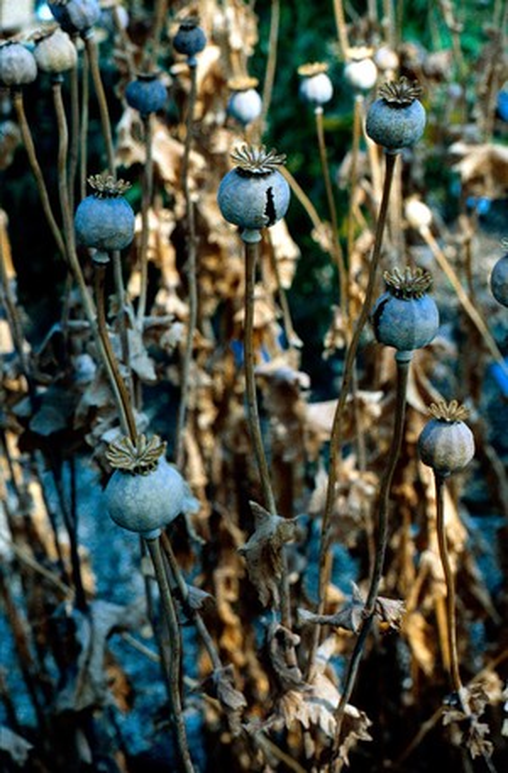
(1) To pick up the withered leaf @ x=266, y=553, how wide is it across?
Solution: 1.0 inches.
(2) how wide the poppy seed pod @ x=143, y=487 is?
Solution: 1.6 inches.
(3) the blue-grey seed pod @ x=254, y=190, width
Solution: 1.7 inches.
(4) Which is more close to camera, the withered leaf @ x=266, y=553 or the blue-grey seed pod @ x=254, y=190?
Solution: The blue-grey seed pod.
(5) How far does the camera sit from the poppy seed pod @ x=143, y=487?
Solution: 32.0 inches.
